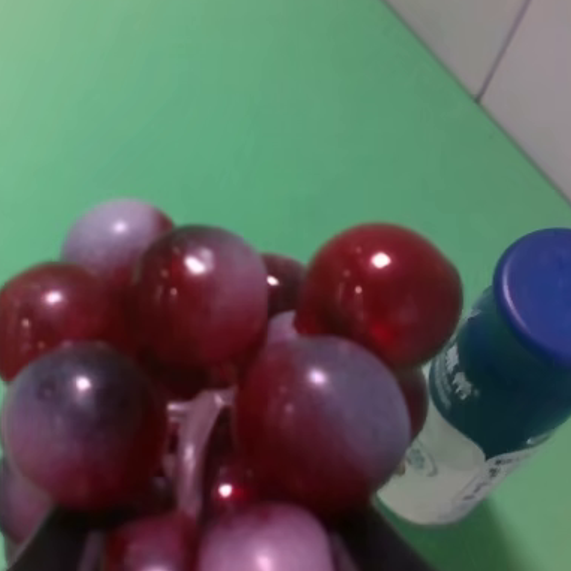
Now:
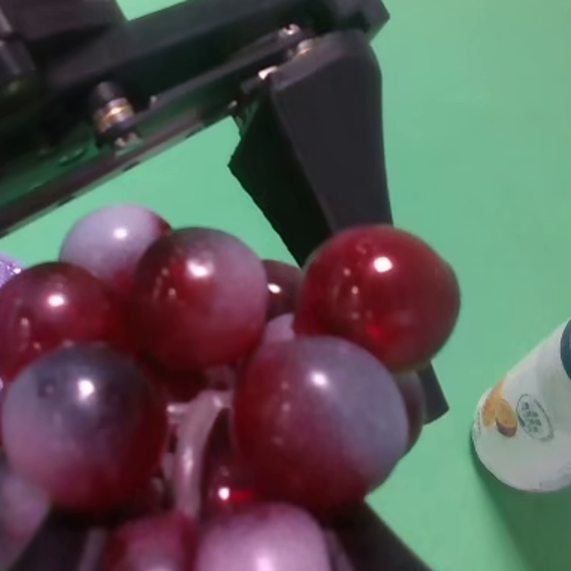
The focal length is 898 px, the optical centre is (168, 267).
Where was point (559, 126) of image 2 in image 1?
[419, 168]
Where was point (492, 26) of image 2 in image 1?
[346, 81]
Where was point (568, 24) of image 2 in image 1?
[416, 72]
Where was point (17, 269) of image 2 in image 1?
out of view
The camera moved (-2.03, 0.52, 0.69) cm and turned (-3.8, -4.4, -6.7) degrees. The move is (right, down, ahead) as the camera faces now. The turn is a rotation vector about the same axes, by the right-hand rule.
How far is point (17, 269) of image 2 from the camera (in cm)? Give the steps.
Match in image 1: out of view, so can't triangulate
Depth ≈ 29.6 cm
